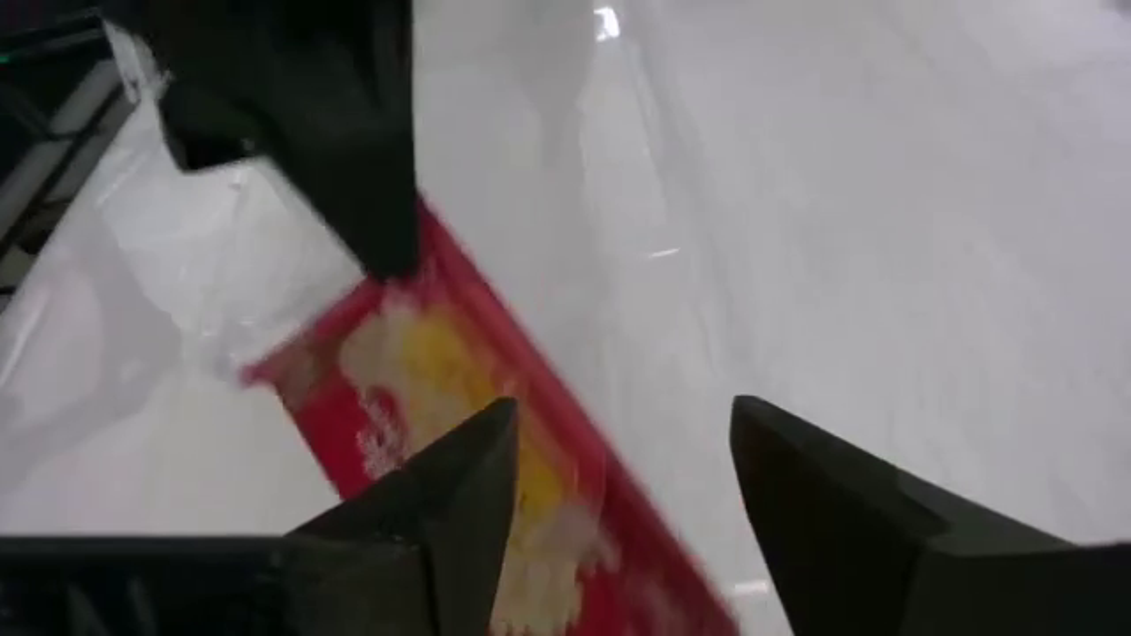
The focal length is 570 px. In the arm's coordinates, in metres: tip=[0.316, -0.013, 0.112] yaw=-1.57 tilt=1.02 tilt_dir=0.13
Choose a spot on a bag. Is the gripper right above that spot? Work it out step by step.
Bag: at (442, 382)
Going straight down, the gripper lands at: (668, 571)
Error right in the image ≈ -0.053 m
Error up in the image ≈ 0.032 m
Image right, in the arm's axes = (cos(yaw), sin(yaw)) = (cos(-1.57), sin(-1.57)) = (0.001, -1.000)
Image up, in the arm's axes = (-sin(yaw), cos(yaw)) = (1.000, 0.001)
Move = error right × image right + error up × image up = -0.053 × (0.001, -1.000) + 0.032 × (1.000, 0.001) = (0.032, 0.053) m
New position = tip + move = (0.316, -0.013) + (0.032, 0.053) = (0.348, 0.040) m
Distance to move = √(0.032² + 0.053²) = 0.062 m
Lined up (within 0.02 m)? 0.062 ≥ 0.02, so no
